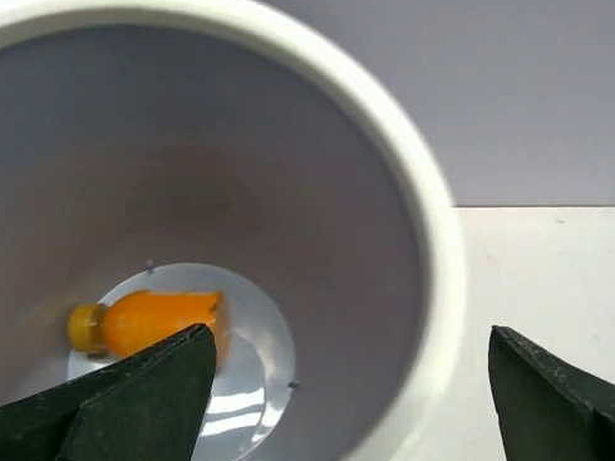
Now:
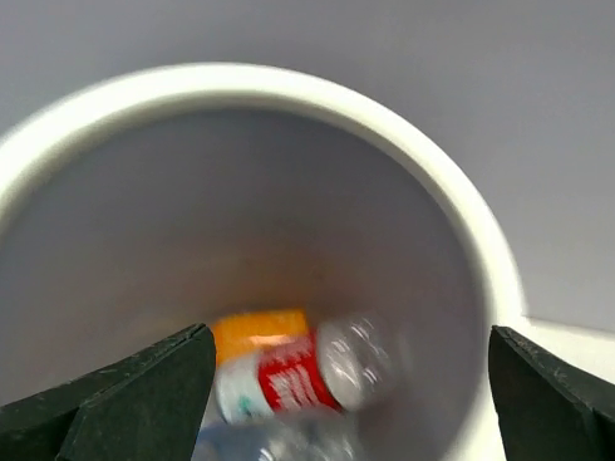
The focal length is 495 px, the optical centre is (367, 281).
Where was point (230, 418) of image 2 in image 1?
hidden
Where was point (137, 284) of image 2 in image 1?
[15, 260]
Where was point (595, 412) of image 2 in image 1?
on the gripper
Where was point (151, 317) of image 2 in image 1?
[41, 291]
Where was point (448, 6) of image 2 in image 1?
out of view
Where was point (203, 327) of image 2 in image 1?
on the gripper
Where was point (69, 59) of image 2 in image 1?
out of view
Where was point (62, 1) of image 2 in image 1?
out of view
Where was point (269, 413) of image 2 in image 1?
hidden
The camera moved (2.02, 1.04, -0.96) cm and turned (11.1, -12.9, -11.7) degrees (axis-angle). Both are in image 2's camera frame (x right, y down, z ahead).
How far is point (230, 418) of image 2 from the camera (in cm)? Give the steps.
Match in image 1: hidden, so can't triangulate
Depth by eye: about 34.4 cm
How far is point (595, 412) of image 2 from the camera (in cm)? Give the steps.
Match in image 1: it moves with the camera, so can't triangulate
Depth by eye: about 8.1 cm
